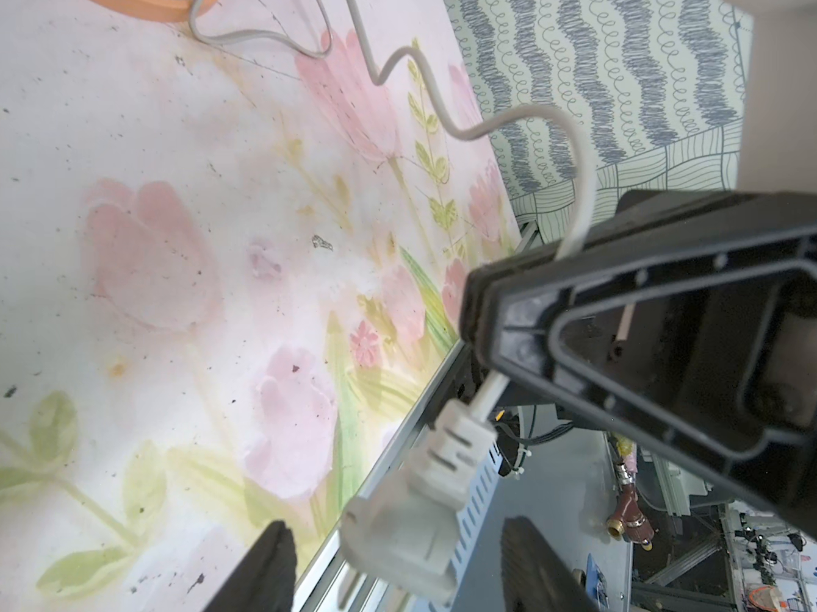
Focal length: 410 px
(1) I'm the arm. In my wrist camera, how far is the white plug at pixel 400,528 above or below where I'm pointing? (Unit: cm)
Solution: Should be 1.2 centimeters up.
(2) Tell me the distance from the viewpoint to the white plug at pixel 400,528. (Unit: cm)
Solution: That's 8.5 centimeters.
